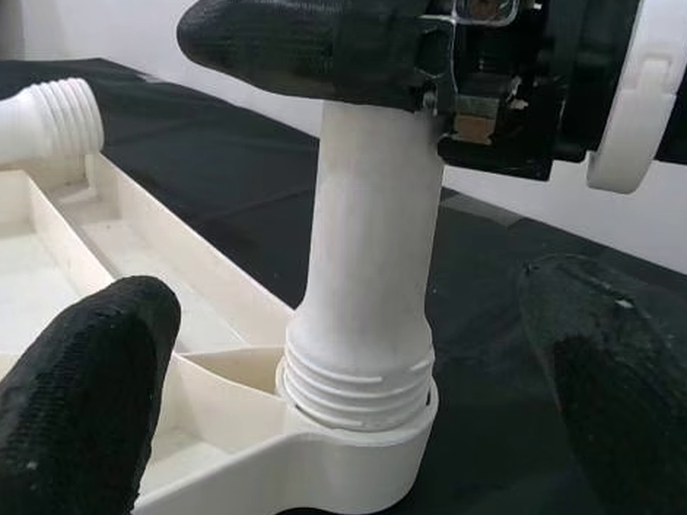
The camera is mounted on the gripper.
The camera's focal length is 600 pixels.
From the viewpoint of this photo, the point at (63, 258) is 34.5 cm away.
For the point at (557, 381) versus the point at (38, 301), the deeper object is the point at (38, 301).
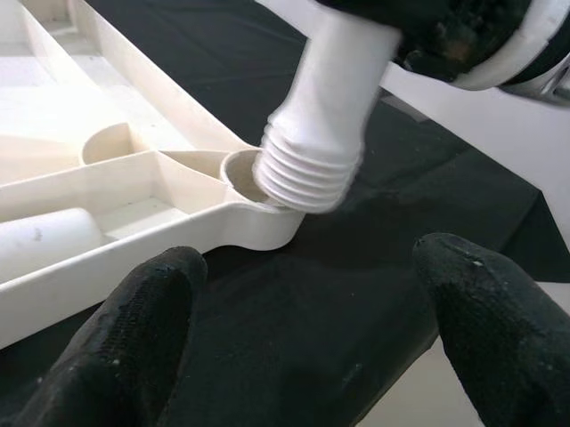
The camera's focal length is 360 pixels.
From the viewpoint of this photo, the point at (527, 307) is 6.5 cm away.
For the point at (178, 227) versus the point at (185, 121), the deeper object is the point at (185, 121).
